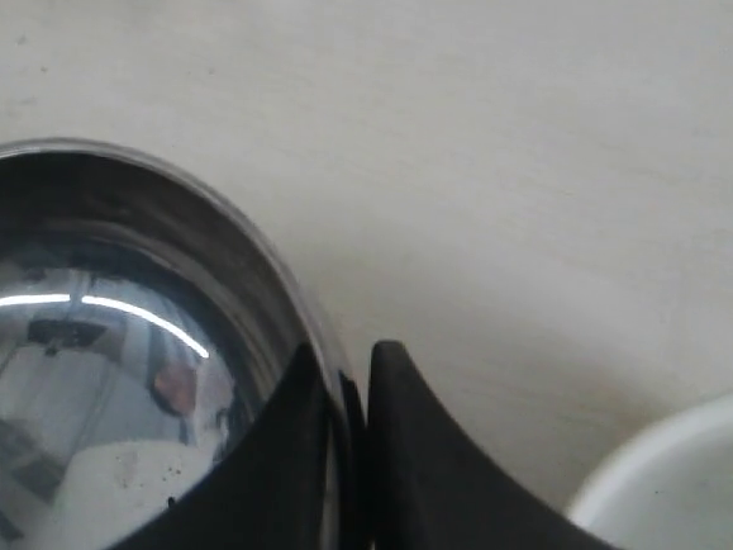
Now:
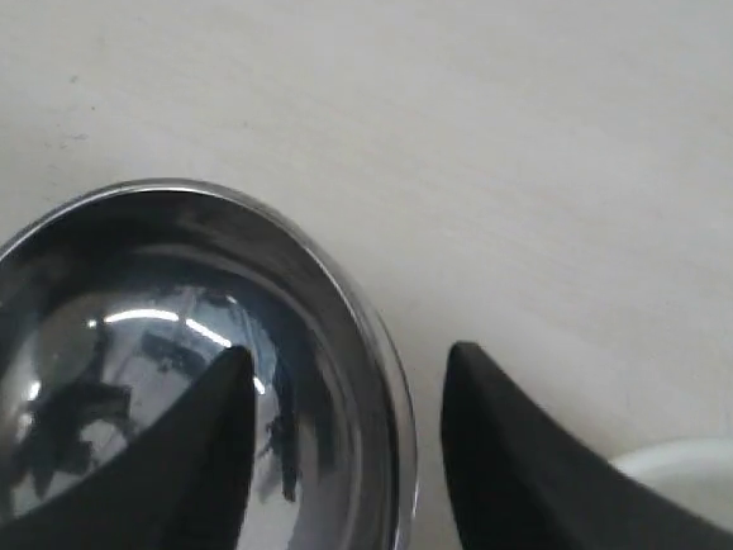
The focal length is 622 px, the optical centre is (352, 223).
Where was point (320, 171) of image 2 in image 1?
[294, 116]
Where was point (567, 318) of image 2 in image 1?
[593, 260]
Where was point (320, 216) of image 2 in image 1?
[297, 166]
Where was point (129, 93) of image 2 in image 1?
[80, 49]
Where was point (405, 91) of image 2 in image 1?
[386, 16]
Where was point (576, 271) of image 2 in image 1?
[600, 204]
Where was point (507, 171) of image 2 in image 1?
[510, 95]
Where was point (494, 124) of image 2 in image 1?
[492, 43]
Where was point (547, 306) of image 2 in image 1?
[567, 247]
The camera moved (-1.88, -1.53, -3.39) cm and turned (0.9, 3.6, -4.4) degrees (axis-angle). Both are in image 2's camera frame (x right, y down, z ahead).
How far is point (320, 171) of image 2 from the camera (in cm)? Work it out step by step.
Same point in image 1: (294, 116)
Lens distortion: small
Corrected for the turn = (294, 116) rotated by (-0.9, -3.6, 4.4) degrees = (263, 120)
Parallax in x = 263 − 320 = -57 px
Pixels from centre = 263 − 352 = -89 px
Depth = (focal length × move right − pixels from centre × move ahead) / parallax = (622 × (-1.88) − (-89) × (-3.39)) / (-57) = (-1169.36 − 301.71) / (-57) = -1471.07 / (-57) = 25.8 cm
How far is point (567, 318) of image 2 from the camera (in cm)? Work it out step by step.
Same point in image 1: (593, 260)
Lens distortion: small
Corrected for the turn = (593, 260) rotated by (-0.9, -3.6, 4.4) degrees = (546, 285)
Parallax in y = 285 − 318 = -33 px
Pixels from centre = 285 − 223 = 62 px
Depth = (focal length × move down − pixels from centre × move ahead) / parallax = (622 × (-1.53) − 62 × (-3.39)) / (-33) = (-951.66 − (-210.18)) / (-33) = -741.48 / (-33) = 22.5 cm
